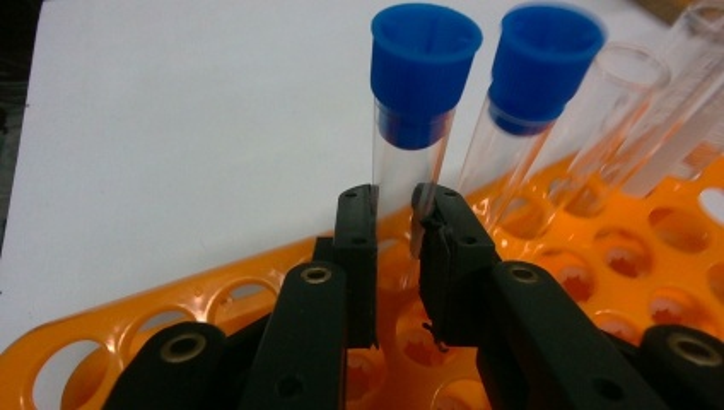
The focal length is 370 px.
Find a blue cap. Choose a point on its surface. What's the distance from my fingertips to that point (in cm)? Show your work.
Where the fingertips would meet: at (396, 227), depth ≈ 11.2 cm
Blue cap: at (429, 38), depth ≈ 6.1 cm
Forward = object depth - fingertip depth = 6.1 - 11.2 = -5.1 cm
Right of the fingertips ≈ 0.1 cm
Down from the fingertips ≈ -3.4 cm
Total distance = √(forward² + right² + down²) = √((-5.1)² + 0.1² + (-3.4)²) = 6.1 cm
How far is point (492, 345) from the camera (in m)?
0.073
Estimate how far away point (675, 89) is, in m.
0.083
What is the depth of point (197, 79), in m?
0.231
